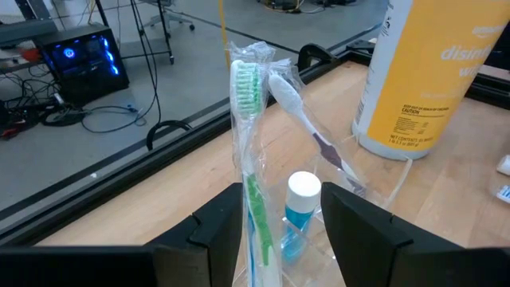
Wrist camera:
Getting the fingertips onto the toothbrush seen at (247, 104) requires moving 1.5 centimeters left, 2.9 centimeters up and 4.2 centimeters forward.
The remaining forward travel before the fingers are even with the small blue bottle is 5.7 centimeters.
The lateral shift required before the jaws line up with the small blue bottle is 2.1 centimeters right.
